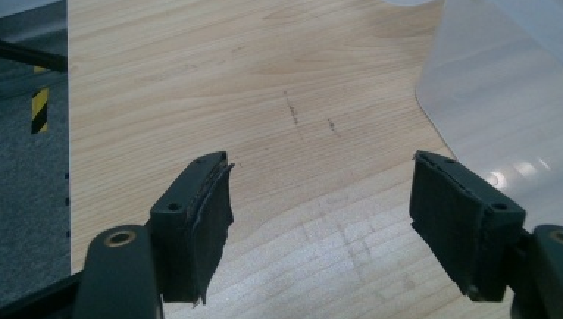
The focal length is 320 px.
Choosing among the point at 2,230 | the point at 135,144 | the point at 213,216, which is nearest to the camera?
the point at 213,216

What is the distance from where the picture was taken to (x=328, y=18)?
10.04 inches

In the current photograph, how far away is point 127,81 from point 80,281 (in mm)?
213

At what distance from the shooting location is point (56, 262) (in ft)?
2.673

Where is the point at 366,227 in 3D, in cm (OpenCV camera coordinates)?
(4.7, 3.7, 17.4)

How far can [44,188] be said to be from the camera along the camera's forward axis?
91.5 cm

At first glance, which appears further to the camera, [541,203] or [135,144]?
[135,144]

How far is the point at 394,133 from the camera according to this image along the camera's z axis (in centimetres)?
20.0

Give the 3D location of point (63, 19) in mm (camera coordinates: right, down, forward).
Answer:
(-840, -540, 1236)

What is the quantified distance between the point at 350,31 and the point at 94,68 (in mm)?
203

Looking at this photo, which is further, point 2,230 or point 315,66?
point 2,230

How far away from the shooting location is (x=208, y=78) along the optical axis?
0.236 meters

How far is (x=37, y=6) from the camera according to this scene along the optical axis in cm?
118.6

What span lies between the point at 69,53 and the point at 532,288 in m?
0.320

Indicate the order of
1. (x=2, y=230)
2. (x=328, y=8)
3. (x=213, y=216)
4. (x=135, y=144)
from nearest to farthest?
(x=213, y=216)
(x=135, y=144)
(x=328, y=8)
(x=2, y=230)

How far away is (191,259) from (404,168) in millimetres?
150

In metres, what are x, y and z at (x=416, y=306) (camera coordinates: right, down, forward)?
(0.065, 0.071, 0.153)

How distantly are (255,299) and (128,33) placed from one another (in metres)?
0.237

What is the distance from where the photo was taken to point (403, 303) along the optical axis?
6.07 inches

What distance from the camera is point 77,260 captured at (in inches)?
7.04

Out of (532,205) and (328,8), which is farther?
(328,8)

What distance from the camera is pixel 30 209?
89.1cm

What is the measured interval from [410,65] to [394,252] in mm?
134
